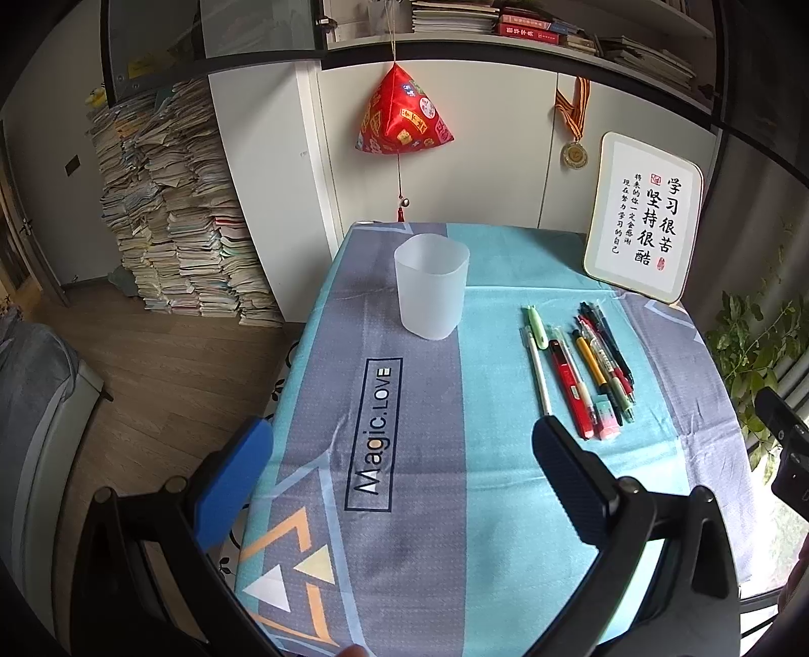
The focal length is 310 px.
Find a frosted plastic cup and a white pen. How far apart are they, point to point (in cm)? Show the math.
Frosted plastic cup: at (431, 263), depth ≈ 34.0 cm
White pen: at (526, 331), depth ≈ 35.2 cm
Offset across the image ≈ 13.9 cm
Depth offset = 35.2 - 34.0 = 1.2 cm
Straight-line distance = sqrt(offset across the image^2 + depth offset^2) = sqrt(13.9^2 + 1.2^2) = 14.0 cm
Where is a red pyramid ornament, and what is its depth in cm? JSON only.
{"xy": [400, 122], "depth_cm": 45.4}
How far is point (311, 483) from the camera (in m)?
0.241
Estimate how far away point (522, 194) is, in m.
0.671
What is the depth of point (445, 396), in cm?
30.3
